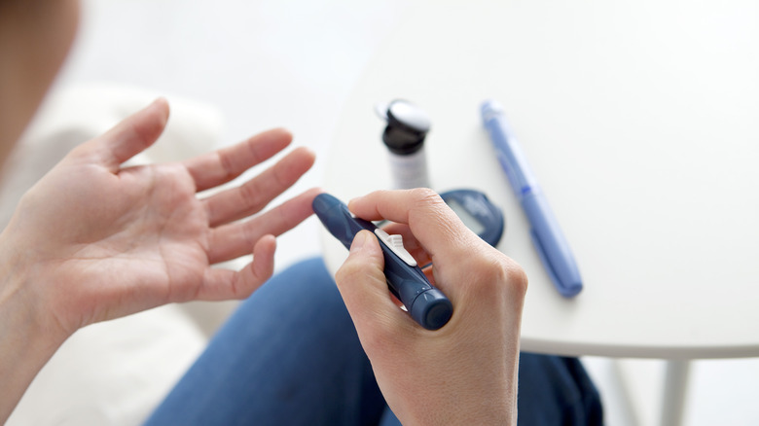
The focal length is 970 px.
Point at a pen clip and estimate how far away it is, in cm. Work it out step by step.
Position in the image: (551, 268)
Endpoints: (529, 230), (570, 297)
Size in pixels = √((570 − 529)² + (297 − 230)²) = 79 px
Real size ≈ 4.8 cm
Depth = focal length × real size / size in pixels = 970 × 4.8 / 79 = 58.9 cm
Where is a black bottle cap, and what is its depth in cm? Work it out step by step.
Position in the image: (404, 126)
Endpoints: (399, 99), (409, 153)
Size in pixels = √((409 − 399)² + (153 − 99)²) = 55 px
Real size ≈ 3.6 cm
Depth = focal length × real size / size in pixels = 970 × 3.6 / 55 = 63.5 cm
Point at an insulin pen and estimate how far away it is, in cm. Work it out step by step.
Position in the image: (532, 203)
Endpoints: (486, 102), (573, 295)
Size in pixels = √((573 − 486)² + (295 − 102)²) = 212 px
Real size ≈ 13.7 cm
Depth = focal length × real size / size in pixels = 970 × 13.7 / 212 = 62.7 cm
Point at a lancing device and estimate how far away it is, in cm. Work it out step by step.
Position in the image: (394, 264)
Endpoints: (318, 195), (447, 320)
Size in pixels = √((447 − 318)² + (320 − 195)²) = 180 px
Real size ≈ 9.9 cm
Depth = focal length × real size / size in pixels = 970 × 9.9 / 180 = 53.4 cm
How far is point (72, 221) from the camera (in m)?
0.671
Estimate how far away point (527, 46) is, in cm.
74.8
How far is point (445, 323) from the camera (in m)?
0.506
